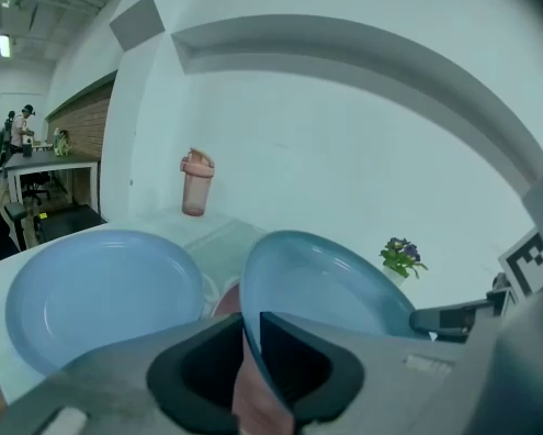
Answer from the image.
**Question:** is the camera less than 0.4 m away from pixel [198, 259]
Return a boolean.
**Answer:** true

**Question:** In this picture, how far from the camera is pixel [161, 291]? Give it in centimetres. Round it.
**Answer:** 18

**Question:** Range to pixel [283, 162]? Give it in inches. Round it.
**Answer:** 23

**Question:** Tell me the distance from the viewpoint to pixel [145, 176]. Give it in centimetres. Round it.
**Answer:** 63

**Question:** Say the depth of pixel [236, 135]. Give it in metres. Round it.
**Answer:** 0.61

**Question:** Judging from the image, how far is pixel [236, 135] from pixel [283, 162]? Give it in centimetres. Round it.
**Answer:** 22

